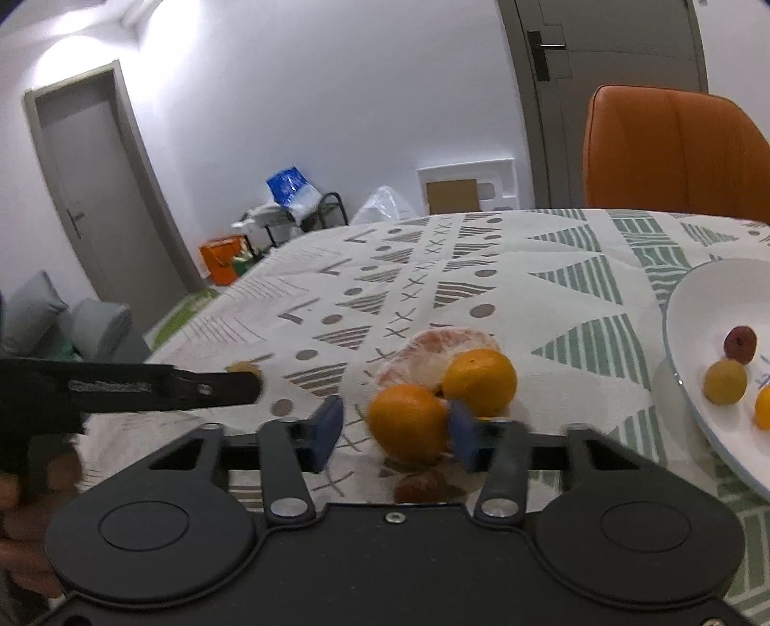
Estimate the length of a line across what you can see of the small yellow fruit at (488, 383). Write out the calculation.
Actual span ~ 3.7 cm
Endpoints: (452, 362), (512, 398)
Span in pixels = sqrt((512 - 452)**2 + (398 - 362)**2) = 70 px
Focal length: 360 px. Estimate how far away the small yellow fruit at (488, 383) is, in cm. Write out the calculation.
Distance from the camera = focal length * actual span / span in pixels = 360 * 3.7 / 70 = 19.0 cm
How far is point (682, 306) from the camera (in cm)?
16.4
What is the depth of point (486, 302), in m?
0.262
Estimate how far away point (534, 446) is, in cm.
8.2
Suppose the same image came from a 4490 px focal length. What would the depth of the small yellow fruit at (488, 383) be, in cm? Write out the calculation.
Distance from the camera = focal length * actual span / span in pixels = 4490 * 3.7 / 70 = 237.3 cm
